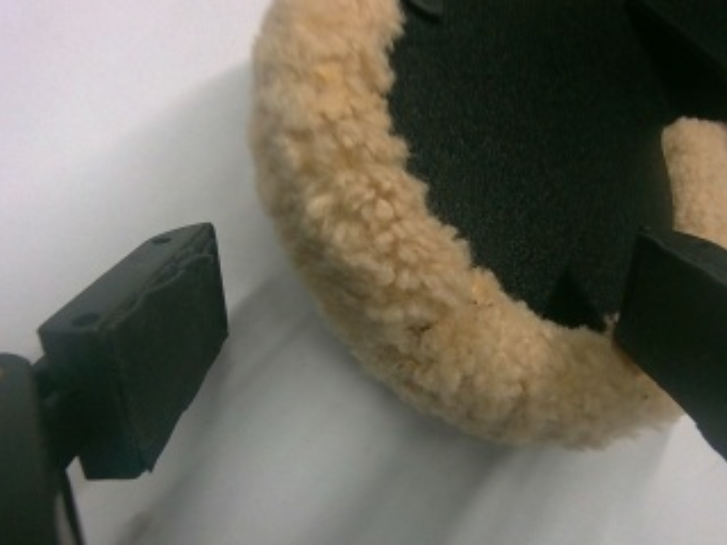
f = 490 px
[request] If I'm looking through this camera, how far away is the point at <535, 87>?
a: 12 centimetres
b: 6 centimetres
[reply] a
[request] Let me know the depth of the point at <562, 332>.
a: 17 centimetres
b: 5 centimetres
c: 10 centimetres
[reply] c
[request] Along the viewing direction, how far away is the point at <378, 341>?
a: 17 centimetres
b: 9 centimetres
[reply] b
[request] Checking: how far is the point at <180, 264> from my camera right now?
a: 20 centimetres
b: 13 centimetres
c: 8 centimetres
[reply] c
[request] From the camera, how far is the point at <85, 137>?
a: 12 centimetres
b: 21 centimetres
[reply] a
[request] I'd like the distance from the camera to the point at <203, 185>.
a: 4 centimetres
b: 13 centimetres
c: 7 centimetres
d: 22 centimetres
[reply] b
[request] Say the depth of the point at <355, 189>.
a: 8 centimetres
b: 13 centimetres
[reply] a
